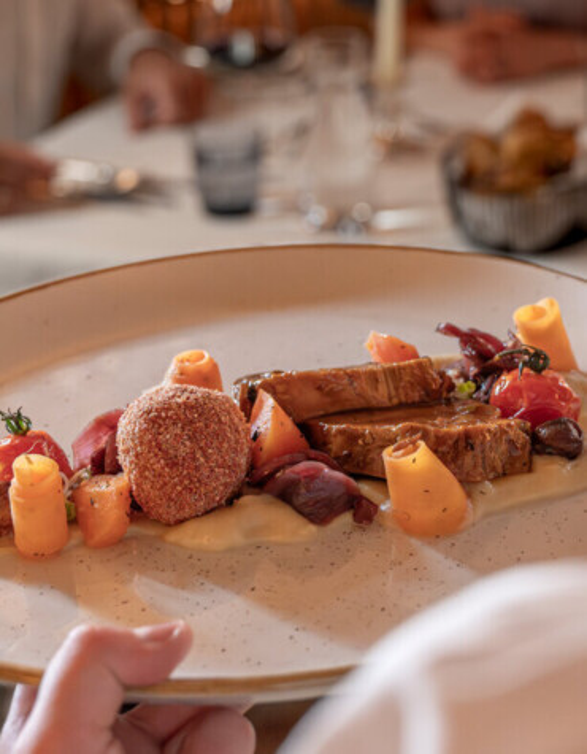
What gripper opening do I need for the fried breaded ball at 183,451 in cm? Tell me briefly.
4.5 cm, roughly.
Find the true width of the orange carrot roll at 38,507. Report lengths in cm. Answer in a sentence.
I'd estimate 1.7 cm.
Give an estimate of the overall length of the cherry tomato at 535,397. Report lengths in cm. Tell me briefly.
Somewhere around 3.2 cm.
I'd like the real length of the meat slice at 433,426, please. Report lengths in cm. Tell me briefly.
About 7.9 cm, I think.
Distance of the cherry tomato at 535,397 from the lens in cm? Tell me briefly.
Looks like 54.0 cm.
